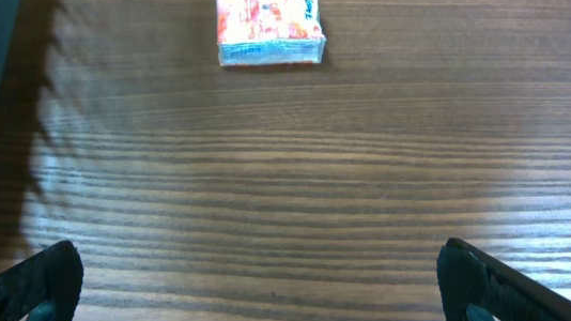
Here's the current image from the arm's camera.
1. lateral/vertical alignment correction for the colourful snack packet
right: 0.2 in and up: 1.5 in
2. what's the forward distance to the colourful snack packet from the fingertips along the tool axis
~7.0 in
